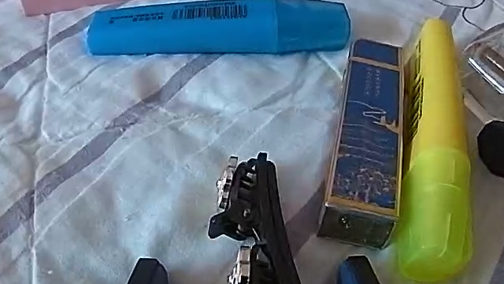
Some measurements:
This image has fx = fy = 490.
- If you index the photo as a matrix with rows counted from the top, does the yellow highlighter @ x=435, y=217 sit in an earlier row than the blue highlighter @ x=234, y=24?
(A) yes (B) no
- (B)
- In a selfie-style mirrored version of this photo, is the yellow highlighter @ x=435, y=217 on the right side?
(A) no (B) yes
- (A)
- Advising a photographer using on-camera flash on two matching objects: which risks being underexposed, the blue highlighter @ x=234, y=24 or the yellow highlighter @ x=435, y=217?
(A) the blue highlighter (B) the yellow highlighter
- (A)
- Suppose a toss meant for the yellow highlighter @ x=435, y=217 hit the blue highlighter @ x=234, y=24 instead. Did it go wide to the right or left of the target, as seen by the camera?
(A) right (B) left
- (B)
